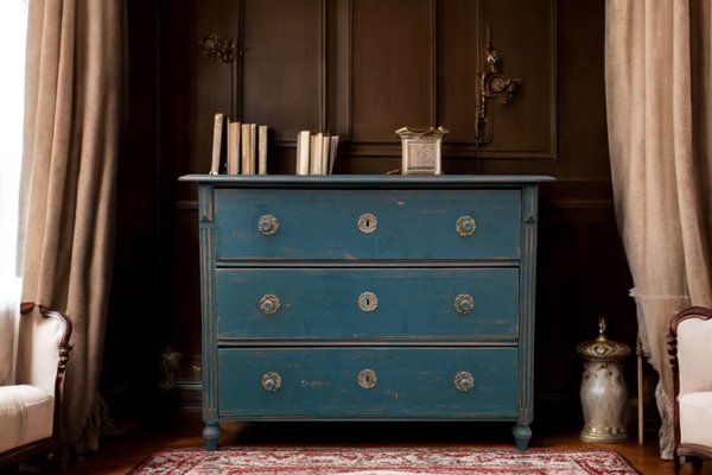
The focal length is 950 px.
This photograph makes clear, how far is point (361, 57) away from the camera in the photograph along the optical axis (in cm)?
455

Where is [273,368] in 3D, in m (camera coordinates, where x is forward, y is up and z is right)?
(3.88, -0.54, -0.34)

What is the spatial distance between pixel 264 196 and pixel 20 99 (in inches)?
39.5

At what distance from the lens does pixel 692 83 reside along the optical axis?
150 inches

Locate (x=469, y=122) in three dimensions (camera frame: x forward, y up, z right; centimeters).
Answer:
(456, 55, 55)

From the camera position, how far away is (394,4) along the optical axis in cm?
455

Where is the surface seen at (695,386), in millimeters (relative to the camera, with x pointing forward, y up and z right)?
(3457, -545, 1243)

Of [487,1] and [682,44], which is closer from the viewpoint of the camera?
[682,44]

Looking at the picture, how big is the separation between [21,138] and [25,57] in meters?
0.32

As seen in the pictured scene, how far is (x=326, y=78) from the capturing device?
4551 millimetres

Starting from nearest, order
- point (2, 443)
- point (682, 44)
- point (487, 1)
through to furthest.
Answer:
point (2, 443) < point (682, 44) < point (487, 1)

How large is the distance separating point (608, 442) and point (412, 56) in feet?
6.55

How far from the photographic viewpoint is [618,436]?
417 centimetres

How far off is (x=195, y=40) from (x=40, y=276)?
1.52m

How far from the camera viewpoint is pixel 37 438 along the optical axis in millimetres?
3309

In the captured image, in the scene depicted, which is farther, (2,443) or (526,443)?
(526,443)

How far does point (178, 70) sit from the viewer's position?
4.61 meters

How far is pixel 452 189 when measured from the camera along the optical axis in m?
3.88

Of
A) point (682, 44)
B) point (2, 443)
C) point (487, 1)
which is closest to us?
point (2, 443)

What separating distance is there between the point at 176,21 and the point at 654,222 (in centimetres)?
243

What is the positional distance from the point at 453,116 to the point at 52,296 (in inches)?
80.2

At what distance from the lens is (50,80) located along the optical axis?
12.0 ft

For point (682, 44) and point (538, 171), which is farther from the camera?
point (538, 171)
